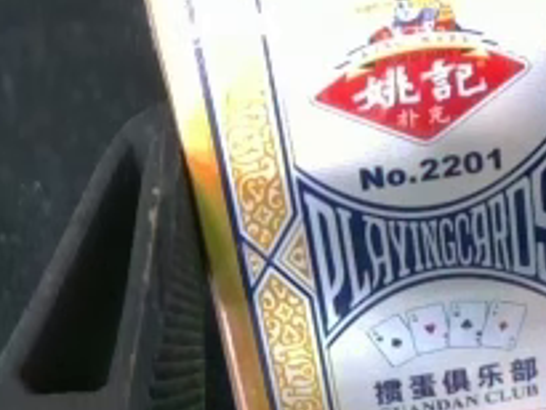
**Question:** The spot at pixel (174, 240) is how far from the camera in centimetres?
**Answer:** 9.5 centimeters

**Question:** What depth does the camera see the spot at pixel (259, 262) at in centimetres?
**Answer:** 10.8 centimeters

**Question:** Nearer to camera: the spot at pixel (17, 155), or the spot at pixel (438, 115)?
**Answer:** the spot at pixel (438, 115)

